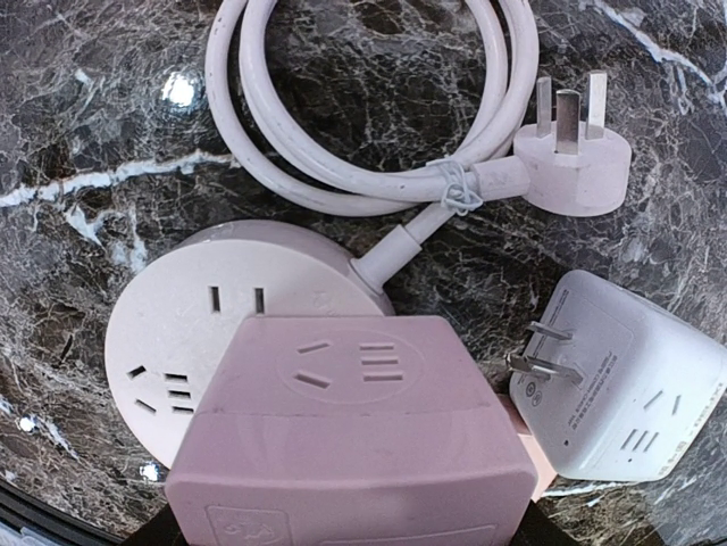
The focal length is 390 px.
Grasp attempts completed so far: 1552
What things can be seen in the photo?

Round power strip with cord, pink adapter, white adapter

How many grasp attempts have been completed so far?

So far, 1552 grasp attempts have been completed.

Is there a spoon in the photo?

No, there isn't.

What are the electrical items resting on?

A dark marble-patterned surface

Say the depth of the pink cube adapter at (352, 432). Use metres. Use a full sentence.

The z-distance from the camera to the pink cube adapter at (352, 432) is 0.059 meters.

